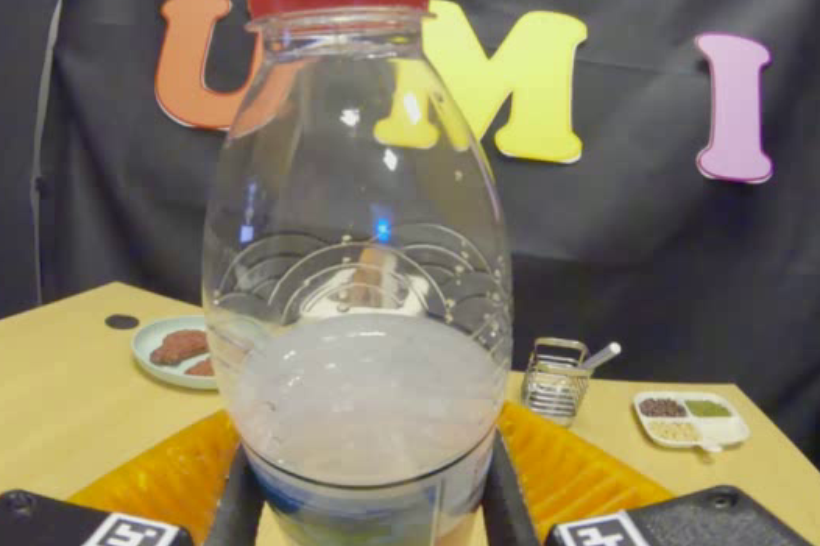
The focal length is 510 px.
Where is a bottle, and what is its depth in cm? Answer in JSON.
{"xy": [357, 270], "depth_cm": 8.4}
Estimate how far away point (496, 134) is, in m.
0.792
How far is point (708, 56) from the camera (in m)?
0.697
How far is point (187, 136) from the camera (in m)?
0.918
